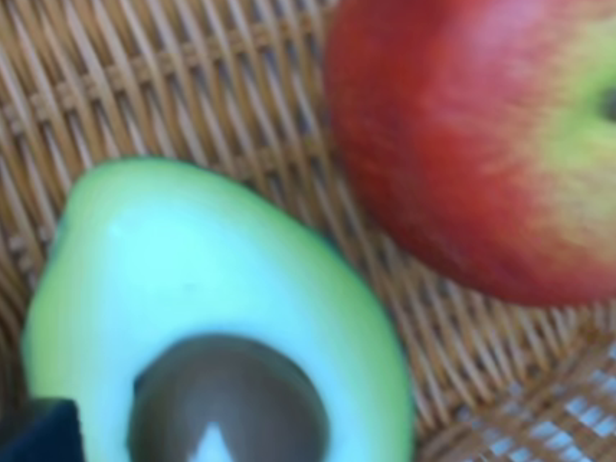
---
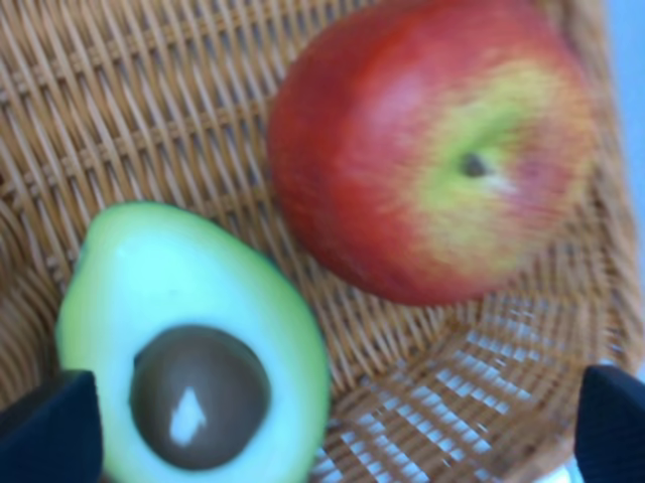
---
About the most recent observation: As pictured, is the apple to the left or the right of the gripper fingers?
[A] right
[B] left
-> A
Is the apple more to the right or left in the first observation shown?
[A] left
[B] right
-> B
